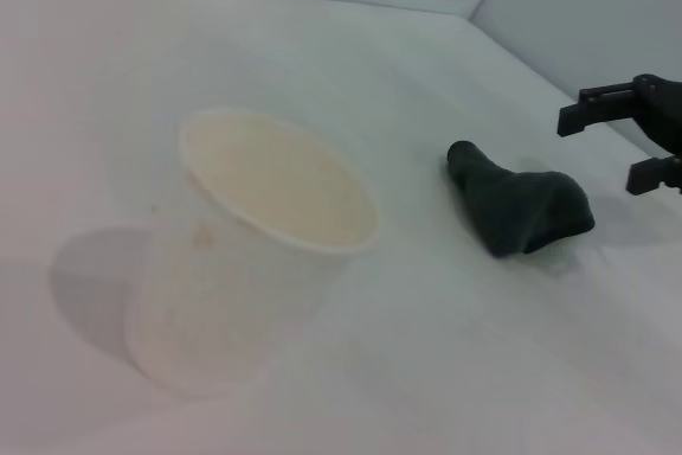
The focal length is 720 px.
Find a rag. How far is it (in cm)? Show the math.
Position in the image: (521, 204)
Opposite edges: (463, 208), (559, 172)
Span in the image = sqrt((559 - 463)^2 + (208 - 172)^2) = 103 px
Actual span: about 6.9 cm
Depth = focal length * actual span / span in the image = 720 * 6.9 / 103 = 48.2 cm
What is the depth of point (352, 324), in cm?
32.9
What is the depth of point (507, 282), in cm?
43.6
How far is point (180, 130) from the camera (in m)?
0.38
